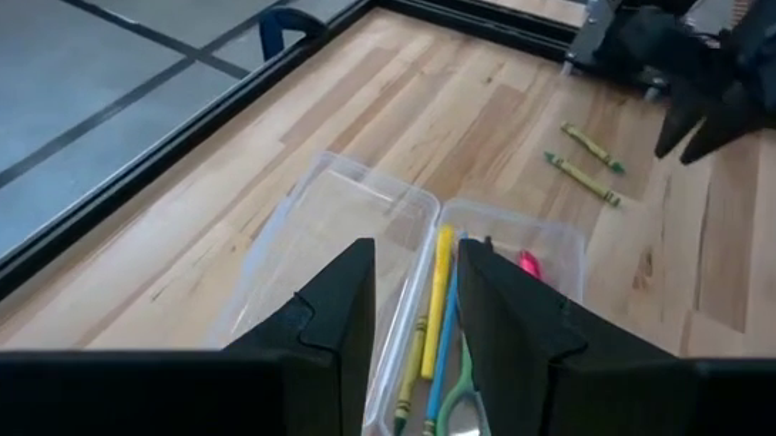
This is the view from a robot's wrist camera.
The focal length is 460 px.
(1) L/R offset to the yellow pen seen at [444, 237] from the tips? Roughly is fine.
Solution: 0.05 m right
